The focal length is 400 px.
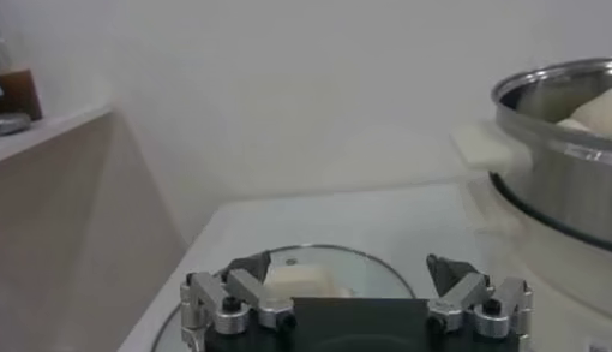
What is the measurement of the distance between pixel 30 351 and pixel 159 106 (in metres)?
0.748

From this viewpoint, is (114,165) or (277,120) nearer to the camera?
(277,120)

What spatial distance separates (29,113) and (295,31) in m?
0.419

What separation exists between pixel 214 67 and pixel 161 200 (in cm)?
27.9

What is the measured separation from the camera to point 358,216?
607 mm

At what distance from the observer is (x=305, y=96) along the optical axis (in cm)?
64.0

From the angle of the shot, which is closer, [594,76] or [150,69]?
[594,76]

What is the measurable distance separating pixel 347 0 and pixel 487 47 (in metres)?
0.221

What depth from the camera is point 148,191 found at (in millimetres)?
762

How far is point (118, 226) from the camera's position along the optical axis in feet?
2.652

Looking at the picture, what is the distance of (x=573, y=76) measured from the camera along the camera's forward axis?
1.243 feet

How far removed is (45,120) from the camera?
633 mm

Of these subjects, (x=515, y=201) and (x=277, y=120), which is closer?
(x=515, y=201)

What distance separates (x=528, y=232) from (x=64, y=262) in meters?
0.902

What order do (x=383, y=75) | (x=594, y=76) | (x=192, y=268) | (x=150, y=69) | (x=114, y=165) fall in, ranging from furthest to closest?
(x=114, y=165) > (x=150, y=69) > (x=383, y=75) > (x=192, y=268) > (x=594, y=76)

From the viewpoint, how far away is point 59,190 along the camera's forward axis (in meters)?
0.793

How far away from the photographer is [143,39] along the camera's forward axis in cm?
64.3

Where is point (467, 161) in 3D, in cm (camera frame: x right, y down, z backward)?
(12.0, -1.1, -28.4)

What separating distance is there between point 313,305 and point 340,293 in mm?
266

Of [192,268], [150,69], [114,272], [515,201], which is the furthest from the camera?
[114,272]

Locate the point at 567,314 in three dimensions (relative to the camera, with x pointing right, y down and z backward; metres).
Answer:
(0.193, 0.102, -0.278)

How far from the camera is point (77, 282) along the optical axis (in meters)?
0.889

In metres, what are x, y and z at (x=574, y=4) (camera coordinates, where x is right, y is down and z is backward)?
(0.381, -0.243, -0.521)
